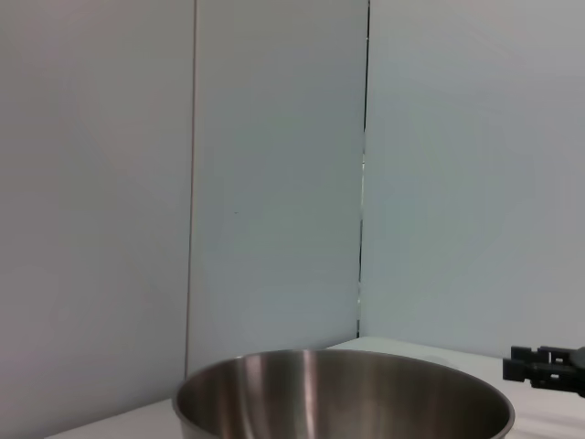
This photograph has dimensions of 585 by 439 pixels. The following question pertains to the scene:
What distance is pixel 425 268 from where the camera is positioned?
0.886m

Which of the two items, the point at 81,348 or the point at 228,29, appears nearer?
the point at 81,348

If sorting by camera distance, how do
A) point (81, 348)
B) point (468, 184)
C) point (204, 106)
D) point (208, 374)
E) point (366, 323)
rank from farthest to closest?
point (366, 323) > point (468, 184) > point (204, 106) > point (81, 348) > point (208, 374)

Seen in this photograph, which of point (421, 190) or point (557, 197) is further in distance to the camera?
point (421, 190)

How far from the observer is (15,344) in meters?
0.488

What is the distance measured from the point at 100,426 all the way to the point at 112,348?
0.074 m

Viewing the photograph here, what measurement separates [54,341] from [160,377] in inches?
5.47

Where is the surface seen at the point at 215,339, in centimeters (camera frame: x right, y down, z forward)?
(-8.7, 14.4, 68.1)

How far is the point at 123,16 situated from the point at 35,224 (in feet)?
0.748

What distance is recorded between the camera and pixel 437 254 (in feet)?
2.869

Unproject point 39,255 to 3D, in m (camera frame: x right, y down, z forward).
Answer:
(-0.220, 0.030, 0.501)

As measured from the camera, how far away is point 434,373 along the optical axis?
0.433 m

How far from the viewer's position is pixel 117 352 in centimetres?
57.1

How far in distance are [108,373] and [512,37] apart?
703mm

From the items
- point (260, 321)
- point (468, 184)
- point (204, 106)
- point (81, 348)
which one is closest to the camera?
point (81, 348)

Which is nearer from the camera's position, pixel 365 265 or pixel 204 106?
pixel 204 106

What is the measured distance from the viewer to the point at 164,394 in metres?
0.621

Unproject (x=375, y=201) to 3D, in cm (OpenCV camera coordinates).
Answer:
(15.1, -3.4, 94.4)

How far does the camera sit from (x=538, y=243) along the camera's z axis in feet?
2.573

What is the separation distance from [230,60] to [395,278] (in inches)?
17.51

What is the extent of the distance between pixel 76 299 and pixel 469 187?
0.584 meters

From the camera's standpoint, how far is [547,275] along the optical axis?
777mm

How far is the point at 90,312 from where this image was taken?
21.43 inches
